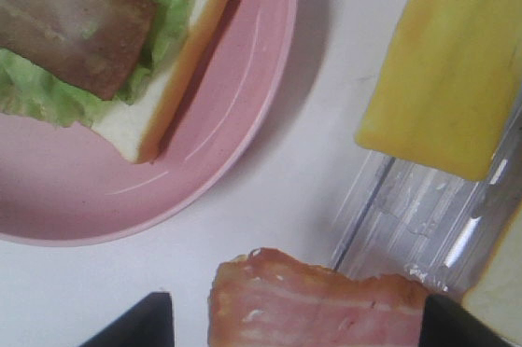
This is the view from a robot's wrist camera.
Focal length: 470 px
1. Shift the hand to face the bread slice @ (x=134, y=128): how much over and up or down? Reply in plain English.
I'd say 66 millimetres to the left and 34 millimetres up.
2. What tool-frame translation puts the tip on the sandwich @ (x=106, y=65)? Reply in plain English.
I'd say 71 millimetres to the left, 59 millimetres up and 86 millimetres forward.
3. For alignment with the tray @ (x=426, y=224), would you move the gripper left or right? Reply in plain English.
The tray @ (x=426, y=224)? right.
